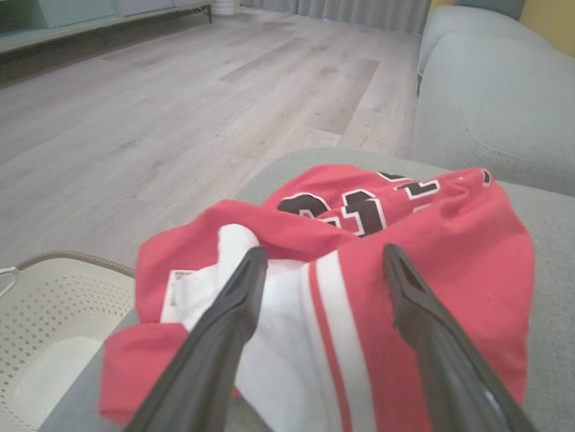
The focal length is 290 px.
Can you tell how far the floor near (x=119, y=120) is from the camera? In metres, please.
=> 1.20 m
depth check: the spot at (x=136, y=222) vs the basket near (x=5, y=336), which is farther
=> the spot at (x=136, y=222)
What's the depth to the spot at (x=368, y=35)? In metres, please.
=> 2.69 m
The spot at (x=493, y=89) vs the spot at (x=210, y=51): is the first one nearer the camera? Write 1 for yes and 0 for no.
=> 1
